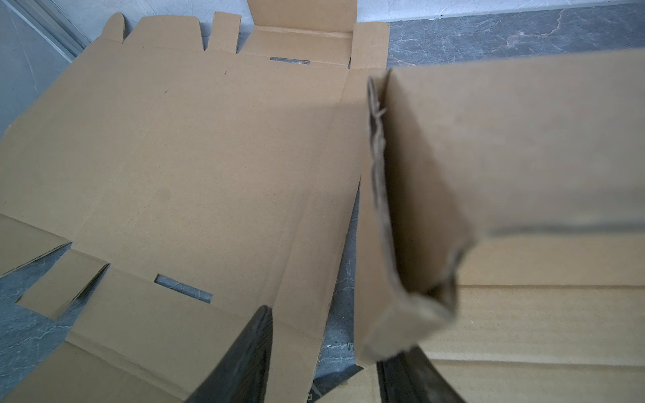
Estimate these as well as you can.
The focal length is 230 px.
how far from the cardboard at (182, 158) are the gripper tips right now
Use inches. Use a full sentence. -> The straight-line distance between the gripper tips and the cardboard at (182, 158) is 9.2 inches.
